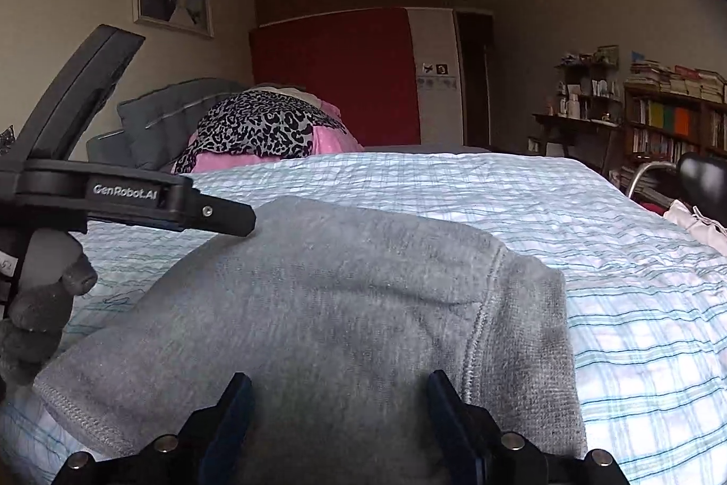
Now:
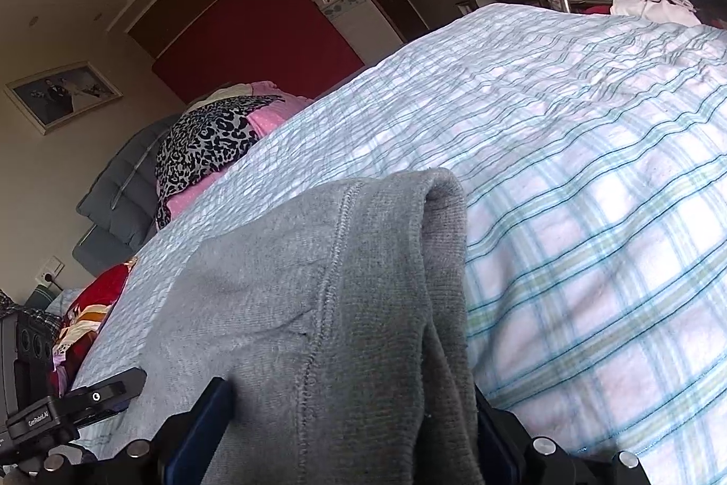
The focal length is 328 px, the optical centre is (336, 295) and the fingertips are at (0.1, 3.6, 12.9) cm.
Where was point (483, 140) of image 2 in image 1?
[551, 263]
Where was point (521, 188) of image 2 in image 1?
[586, 306]
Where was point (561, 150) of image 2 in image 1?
[614, 295]
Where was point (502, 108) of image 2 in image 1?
[567, 248]
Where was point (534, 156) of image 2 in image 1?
[596, 290]
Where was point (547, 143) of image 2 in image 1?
[605, 286]
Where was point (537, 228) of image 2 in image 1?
[595, 333]
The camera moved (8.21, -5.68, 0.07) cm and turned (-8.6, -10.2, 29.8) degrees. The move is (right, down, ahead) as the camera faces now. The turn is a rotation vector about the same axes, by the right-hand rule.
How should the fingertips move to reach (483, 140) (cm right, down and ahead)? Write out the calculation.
Match in image 1: (551, 263)
Lens distortion: too large to triangulate
Depth by eye: about 20.6 cm
Right of the camera: about 11.0 cm
Down from the camera: about -11.5 cm
From the fingertips = (right, down, depth) - fingertips = (11.0, -11.5, 20.6) - (0.1, 3.6, 12.9) = (10.9, -15.1, 7.7) cm
Would the fingertips close on that exact spot? no
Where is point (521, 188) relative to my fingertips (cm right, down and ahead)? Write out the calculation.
Match in image 1: (586, 306)
Lens distortion: too large to triangulate
Depth by eye: about 13.5 cm
Right of the camera: about 9.1 cm
Down from the camera: about -5.2 cm
From the fingertips = (right, down, depth) - fingertips = (9.1, -5.2, 13.5) - (0.1, 3.6, 12.9) = (9.0, -8.8, 0.6) cm
Would the fingertips close on that exact spot? no
